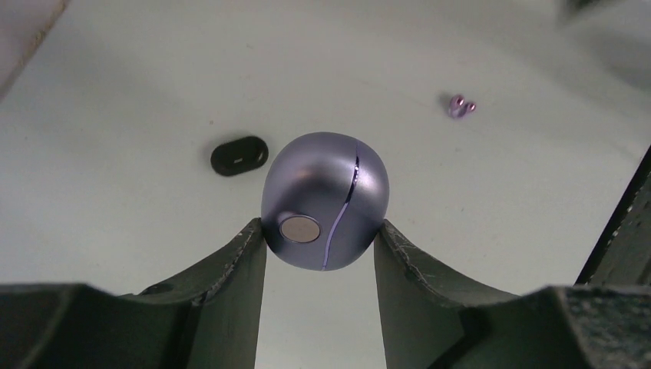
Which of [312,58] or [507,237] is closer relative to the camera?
[507,237]

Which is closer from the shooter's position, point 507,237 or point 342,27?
point 507,237

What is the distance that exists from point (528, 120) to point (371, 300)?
27.6cm

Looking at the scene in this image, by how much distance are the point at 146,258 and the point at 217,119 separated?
18.4 cm

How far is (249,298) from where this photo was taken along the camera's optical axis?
10.2 centimetres

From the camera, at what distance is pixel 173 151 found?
397mm

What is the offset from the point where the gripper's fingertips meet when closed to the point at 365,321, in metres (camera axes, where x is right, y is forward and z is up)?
(0.044, 0.220, -0.134)

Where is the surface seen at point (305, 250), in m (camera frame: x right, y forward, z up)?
(-0.009, 0.130, -0.026)

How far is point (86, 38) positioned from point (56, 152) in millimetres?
150

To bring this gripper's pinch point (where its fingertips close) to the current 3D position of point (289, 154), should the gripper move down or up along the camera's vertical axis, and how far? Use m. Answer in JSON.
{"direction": "up", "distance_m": 0.030}

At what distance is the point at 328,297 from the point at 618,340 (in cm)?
36.1

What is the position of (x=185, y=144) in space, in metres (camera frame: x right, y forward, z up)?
(-0.172, 0.397, 0.049)

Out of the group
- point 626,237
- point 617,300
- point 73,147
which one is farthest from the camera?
point 73,147

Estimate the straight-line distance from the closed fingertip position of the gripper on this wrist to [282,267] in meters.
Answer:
0.247

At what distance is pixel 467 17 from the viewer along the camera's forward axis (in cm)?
39.8

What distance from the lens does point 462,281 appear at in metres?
0.080

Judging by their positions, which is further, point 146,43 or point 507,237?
point 146,43

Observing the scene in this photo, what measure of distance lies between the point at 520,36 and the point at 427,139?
17.0cm

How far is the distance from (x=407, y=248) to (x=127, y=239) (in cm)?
39.0

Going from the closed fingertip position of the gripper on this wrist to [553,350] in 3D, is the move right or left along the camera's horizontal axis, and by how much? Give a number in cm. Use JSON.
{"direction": "right", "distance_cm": 2.4}

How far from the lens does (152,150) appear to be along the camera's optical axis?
1.307ft

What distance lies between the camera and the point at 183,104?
15.84 inches

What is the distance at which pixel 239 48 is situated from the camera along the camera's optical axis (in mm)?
406

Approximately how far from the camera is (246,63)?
404 mm

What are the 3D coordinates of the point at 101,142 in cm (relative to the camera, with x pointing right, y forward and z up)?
(-27.8, 40.3, 5.2)

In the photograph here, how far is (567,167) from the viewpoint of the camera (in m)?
0.376

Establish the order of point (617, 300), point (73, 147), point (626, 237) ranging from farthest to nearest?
1. point (73, 147)
2. point (626, 237)
3. point (617, 300)
